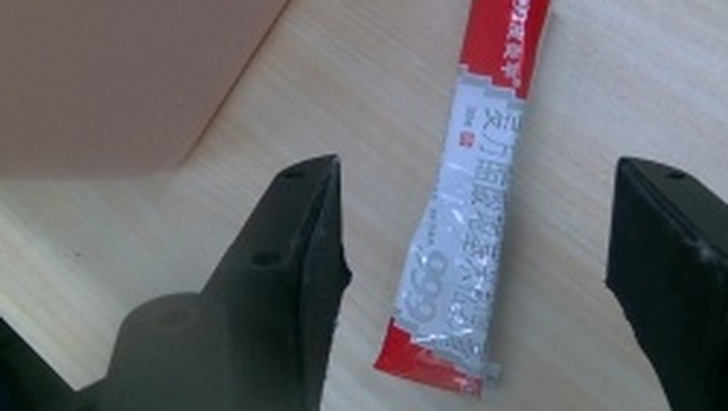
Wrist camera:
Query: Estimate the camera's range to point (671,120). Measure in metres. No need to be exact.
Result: 0.16 m
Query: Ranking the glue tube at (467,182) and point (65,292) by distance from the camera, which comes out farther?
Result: Point (65,292)
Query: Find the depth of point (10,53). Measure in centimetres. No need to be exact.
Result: 13 cm
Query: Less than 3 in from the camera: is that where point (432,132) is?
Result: No
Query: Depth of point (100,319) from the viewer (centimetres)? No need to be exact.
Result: 22 cm
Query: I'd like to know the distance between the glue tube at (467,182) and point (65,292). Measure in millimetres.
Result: 147 mm
